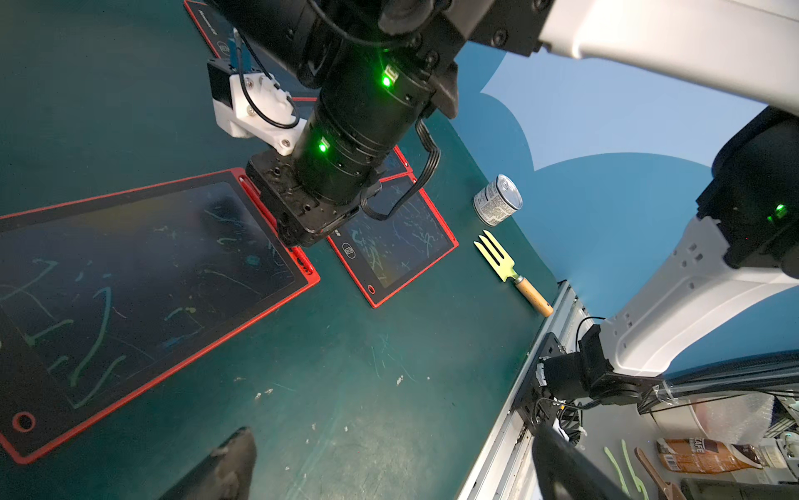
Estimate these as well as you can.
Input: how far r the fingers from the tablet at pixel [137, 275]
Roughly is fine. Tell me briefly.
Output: Straight-line range from the fingertips to the tablet at pixel [137, 275]: 0.23 m.
